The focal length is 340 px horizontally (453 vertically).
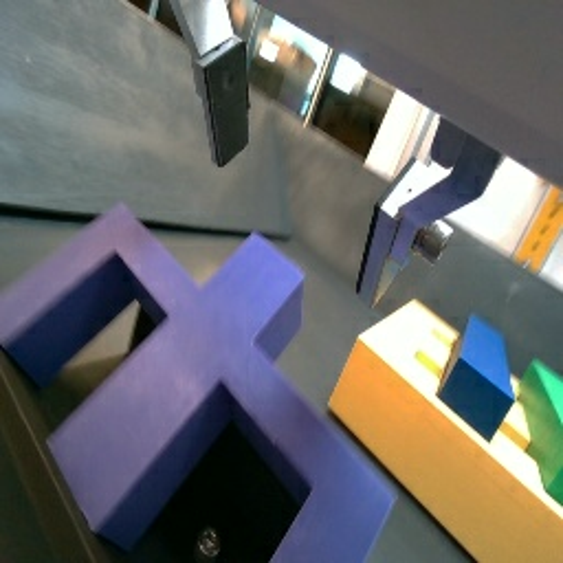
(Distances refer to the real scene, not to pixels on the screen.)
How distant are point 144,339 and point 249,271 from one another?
0.08 metres

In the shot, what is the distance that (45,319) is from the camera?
143mm

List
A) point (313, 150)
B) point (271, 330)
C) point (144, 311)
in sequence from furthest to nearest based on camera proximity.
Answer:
point (313, 150) > point (144, 311) > point (271, 330)

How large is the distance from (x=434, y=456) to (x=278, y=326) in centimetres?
15.4

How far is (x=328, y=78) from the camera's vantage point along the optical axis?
2.03 meters

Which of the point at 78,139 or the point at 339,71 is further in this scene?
the point at 339,71

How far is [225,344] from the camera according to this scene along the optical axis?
0.13 metres

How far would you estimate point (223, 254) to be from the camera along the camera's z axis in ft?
1.36

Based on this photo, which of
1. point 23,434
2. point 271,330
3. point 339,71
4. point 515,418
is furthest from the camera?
point 339,71

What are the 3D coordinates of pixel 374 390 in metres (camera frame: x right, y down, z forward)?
(0.072, 0.060, 0.249)

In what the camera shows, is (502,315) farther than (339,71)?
No

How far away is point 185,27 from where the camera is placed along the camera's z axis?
0.432ft

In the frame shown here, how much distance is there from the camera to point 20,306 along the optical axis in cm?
14.2

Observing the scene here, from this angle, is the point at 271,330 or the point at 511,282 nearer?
the point at 271,330

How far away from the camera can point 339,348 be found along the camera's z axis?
14.68 inches

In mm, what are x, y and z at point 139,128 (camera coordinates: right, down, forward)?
(-147, -124, 370)

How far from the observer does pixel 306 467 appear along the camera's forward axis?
10.9 cm

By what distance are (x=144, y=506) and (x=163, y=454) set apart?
0.057 feet

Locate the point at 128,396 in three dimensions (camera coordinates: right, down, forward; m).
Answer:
(-0.052, 0.031, 0.121)

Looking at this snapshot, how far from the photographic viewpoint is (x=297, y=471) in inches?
4.31

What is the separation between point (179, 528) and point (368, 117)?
2020 mm

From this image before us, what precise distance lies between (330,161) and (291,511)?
51.4 cm

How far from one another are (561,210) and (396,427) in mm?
413
